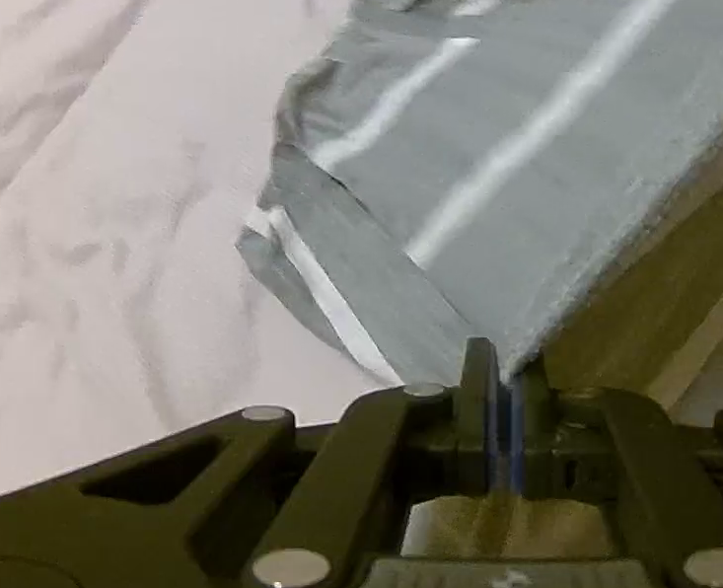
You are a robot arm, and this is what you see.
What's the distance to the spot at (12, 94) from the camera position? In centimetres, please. around 50.2 cm
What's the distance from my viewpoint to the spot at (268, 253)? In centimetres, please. around 40.0 cm
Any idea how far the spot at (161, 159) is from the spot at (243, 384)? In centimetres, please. around 15.4 cm
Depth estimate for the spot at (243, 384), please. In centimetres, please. around 38.8 cm
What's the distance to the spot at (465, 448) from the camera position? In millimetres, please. around 100 mm
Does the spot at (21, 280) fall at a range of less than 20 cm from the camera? nope
